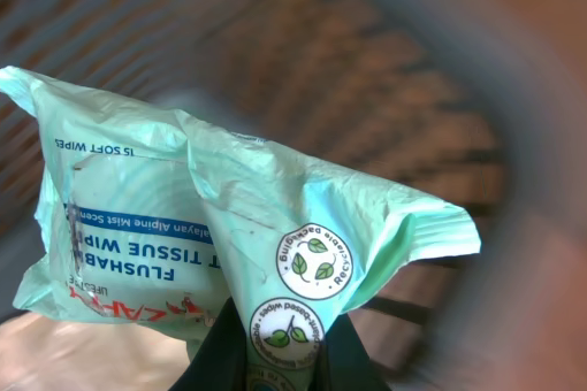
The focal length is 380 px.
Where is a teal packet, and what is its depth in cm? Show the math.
Position in the image: (193, 216)
Edges: (174, 336), (242, 135)
Apparent span = sqrt((242 - 174)**2 + (336 - 135)**2) = 212 px
Actual span ~ 5.8 cm
Depth = focal length * actual span / apparent span = 380 * 5.8 / 212 = 10.4 cm
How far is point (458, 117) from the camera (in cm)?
54.0
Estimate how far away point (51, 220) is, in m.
0.11
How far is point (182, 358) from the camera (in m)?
0.33
